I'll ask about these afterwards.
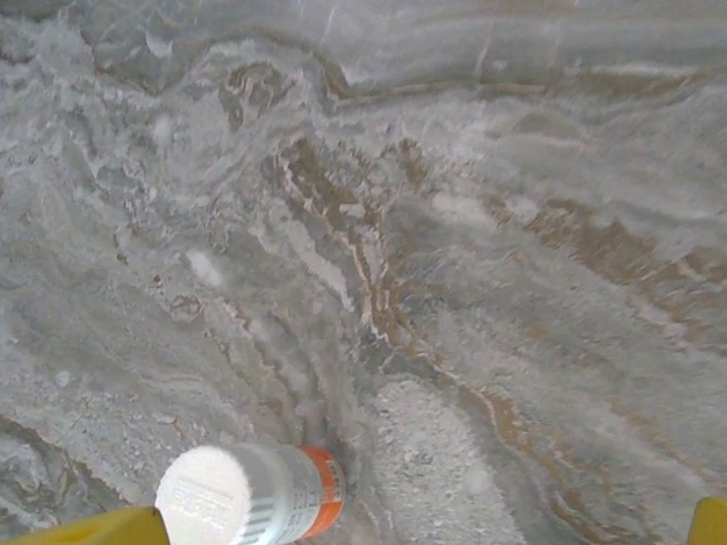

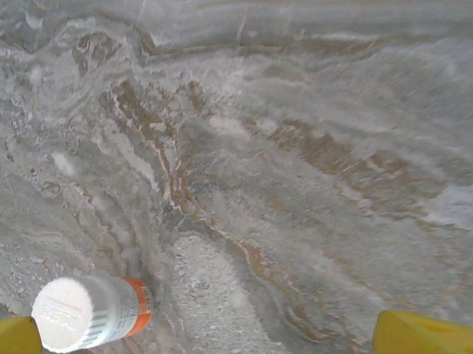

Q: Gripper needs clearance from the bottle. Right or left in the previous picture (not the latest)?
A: right
